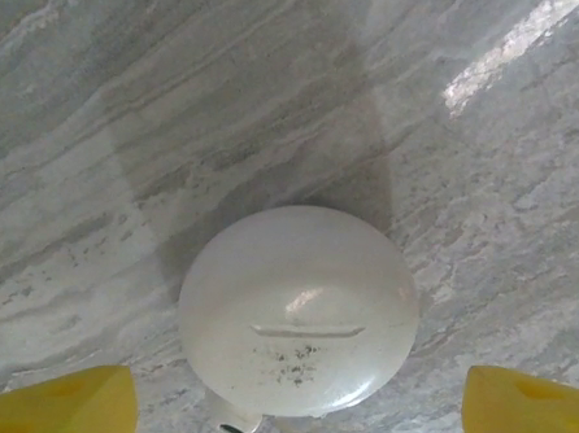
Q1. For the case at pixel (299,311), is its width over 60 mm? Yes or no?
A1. no

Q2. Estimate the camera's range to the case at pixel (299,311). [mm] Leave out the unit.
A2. 94

